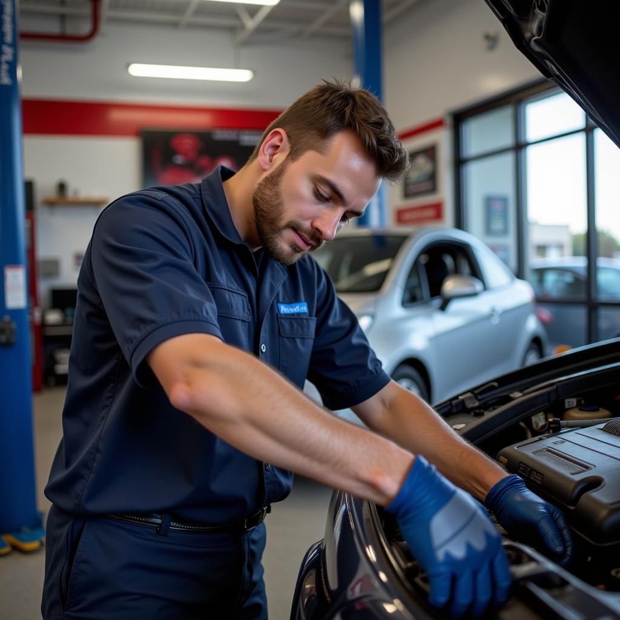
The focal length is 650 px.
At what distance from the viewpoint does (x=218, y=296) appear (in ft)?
4.05

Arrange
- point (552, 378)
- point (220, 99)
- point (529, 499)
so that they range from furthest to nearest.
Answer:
point (220, 99) > point (552, 378) > point (529, 499)

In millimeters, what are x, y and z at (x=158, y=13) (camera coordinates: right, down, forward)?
(-1967, -3852, 8430)

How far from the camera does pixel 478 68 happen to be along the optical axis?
7355 millimetres

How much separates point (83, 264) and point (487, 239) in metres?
7.34

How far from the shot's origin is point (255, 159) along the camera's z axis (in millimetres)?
1390

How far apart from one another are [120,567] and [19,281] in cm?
224

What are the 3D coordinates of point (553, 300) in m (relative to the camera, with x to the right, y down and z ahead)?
(2.59, -0.11, 6.91)

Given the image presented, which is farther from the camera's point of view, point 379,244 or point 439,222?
point 439,222

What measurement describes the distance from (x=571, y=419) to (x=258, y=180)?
93cm

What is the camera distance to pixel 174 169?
8.72 m

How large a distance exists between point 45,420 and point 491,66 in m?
5.82

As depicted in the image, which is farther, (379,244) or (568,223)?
(568,223)

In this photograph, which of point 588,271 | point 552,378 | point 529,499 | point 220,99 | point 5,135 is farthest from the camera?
point 220,99

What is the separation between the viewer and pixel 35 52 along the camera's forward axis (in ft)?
26.9

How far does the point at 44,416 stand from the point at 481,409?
4947mm

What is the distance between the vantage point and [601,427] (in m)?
1.27

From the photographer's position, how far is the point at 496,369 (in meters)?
4.20

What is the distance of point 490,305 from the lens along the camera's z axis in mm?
4168

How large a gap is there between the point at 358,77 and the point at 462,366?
2988mm

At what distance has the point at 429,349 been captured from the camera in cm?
361

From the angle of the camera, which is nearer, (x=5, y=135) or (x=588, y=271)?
(x=5, y=135)

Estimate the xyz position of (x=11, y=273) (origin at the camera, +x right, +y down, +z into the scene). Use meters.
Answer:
(-1.38, -0.17, 3.00)
